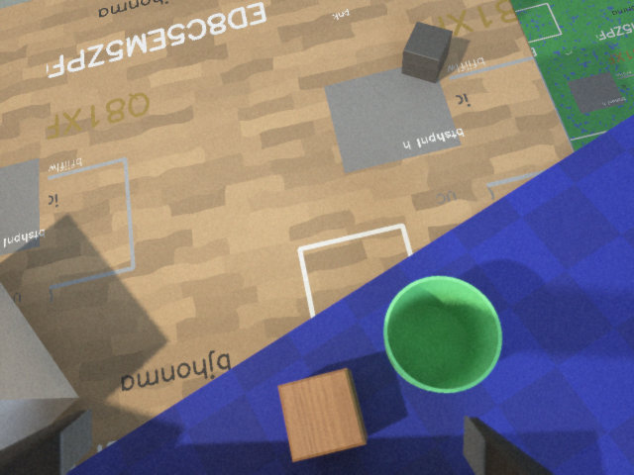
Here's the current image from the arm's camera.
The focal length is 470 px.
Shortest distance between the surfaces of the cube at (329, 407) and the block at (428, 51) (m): 0.19
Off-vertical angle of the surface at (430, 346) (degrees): 90
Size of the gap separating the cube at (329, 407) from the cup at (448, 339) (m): 0.02
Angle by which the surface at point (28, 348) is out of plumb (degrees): 0
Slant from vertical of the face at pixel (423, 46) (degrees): 90
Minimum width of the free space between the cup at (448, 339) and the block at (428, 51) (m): 0.14
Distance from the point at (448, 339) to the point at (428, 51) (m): 0.17
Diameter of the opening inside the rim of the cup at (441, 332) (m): 0.05
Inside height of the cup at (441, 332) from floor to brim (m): 0.05
